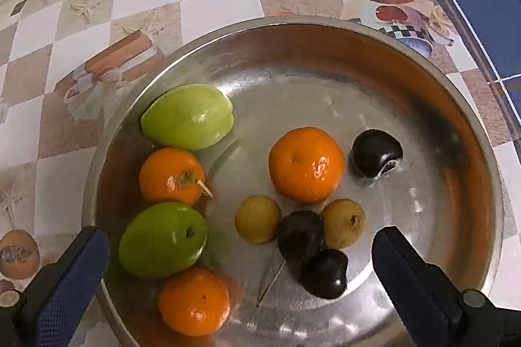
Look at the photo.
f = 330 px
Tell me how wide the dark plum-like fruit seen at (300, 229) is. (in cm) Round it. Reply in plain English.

Somewhere near 2 centimeters.

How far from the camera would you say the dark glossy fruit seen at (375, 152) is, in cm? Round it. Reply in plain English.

I'd say 17 centimeters.

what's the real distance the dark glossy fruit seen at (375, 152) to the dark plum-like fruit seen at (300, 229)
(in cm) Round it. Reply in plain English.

Best guess: 6 centimeters.

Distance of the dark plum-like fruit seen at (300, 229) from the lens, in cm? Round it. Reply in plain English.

Somewhere near 15 centimeters.

